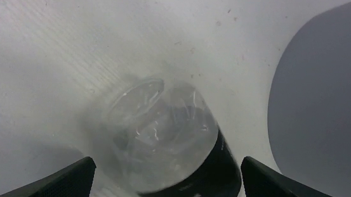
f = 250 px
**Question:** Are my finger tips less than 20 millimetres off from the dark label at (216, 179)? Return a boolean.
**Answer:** false

